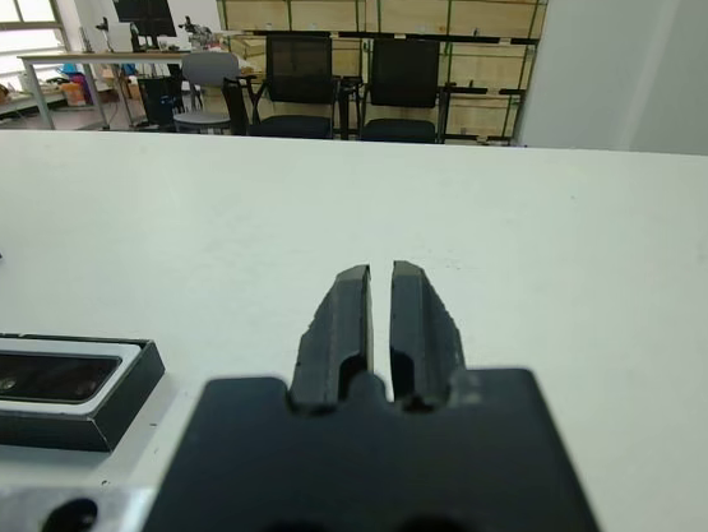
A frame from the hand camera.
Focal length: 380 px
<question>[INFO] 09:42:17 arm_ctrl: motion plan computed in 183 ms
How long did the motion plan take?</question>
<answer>The motion plan was computed in 183 ms.</answer>
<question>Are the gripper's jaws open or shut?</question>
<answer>Nearly shut, with a narrow gap</answer>
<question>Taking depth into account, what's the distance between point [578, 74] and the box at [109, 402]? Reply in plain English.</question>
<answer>approx 2470mm</answer>
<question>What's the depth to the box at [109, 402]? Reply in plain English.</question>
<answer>I'd say 160mm.</answer>
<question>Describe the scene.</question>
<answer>A dark two-fingered gripper reaches over a mostly bare white table, with a flat black object with a light rim at the left. Behind the table are several chairs, a desk with a monitor, and large pale wooden panels or crates. A bright window is at the far left.</answer>
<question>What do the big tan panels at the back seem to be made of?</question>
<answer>They seem to be made of wood.</answer>
